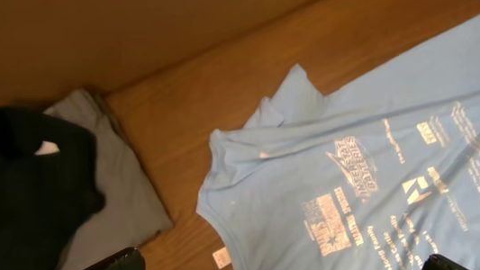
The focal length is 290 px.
which way should the gripper go, right or left, to give the black garment at <48, 196> more room?
right
If the T-shirt at <386, 173> stays put, which way does the black garment at <48, 196> go to reach it, right or left?
right
